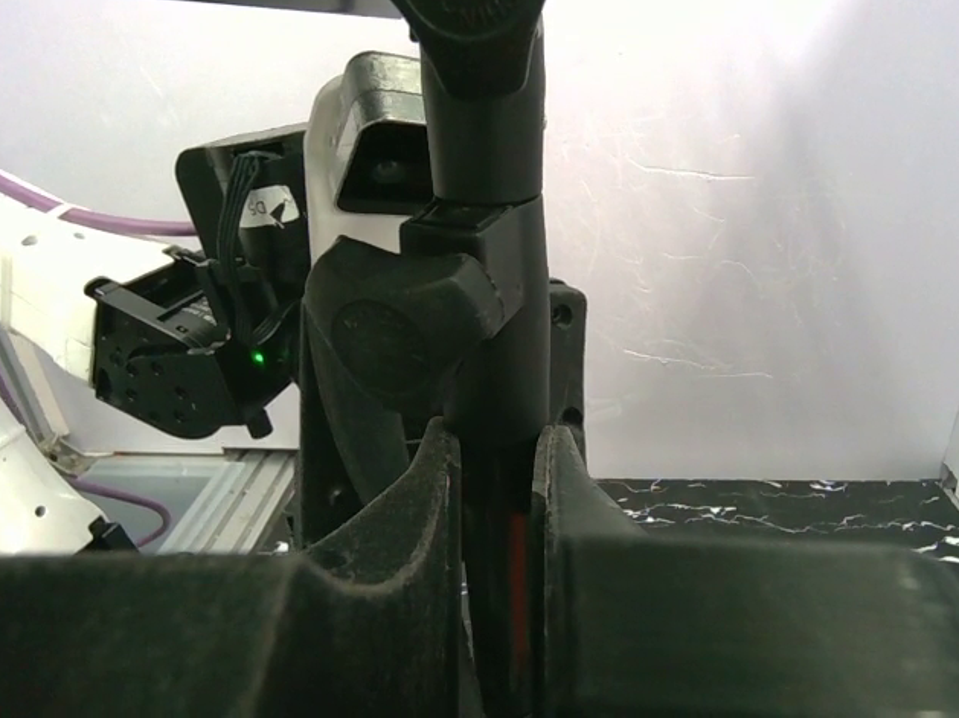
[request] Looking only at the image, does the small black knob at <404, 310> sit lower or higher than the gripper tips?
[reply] higher
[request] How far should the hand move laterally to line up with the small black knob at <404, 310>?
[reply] 1.3 centimeters left
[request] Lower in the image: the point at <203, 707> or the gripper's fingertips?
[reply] the point at <203, 707>
